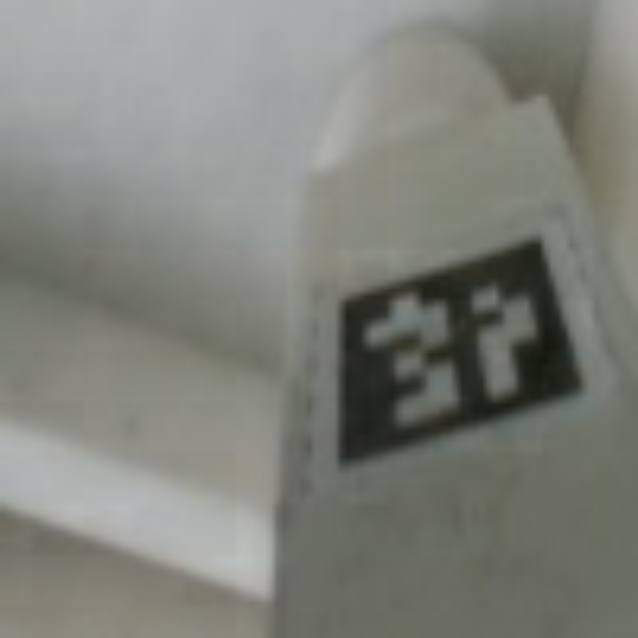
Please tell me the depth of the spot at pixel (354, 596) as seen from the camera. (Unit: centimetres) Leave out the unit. 7.2
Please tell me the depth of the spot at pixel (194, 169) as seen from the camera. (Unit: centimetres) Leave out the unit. 14.9
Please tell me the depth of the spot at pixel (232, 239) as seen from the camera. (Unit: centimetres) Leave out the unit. 15.1
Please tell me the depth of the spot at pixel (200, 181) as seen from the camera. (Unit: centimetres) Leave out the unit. 14.9
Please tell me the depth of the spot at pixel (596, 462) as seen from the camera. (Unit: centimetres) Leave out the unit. 7.3
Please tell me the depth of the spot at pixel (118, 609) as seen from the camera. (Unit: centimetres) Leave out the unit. 14.3
